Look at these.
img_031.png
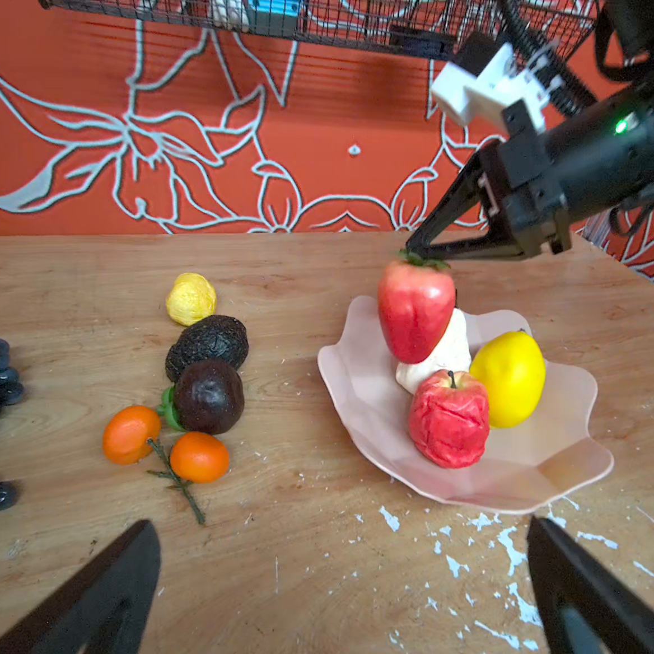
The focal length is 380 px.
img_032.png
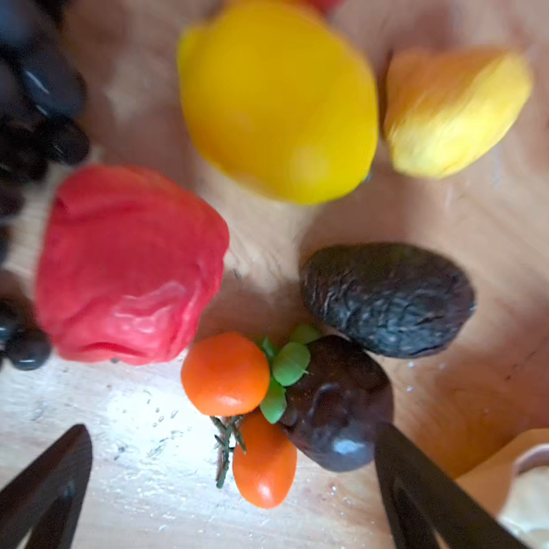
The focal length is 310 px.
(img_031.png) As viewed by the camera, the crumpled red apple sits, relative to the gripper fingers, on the right.
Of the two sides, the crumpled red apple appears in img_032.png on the left.
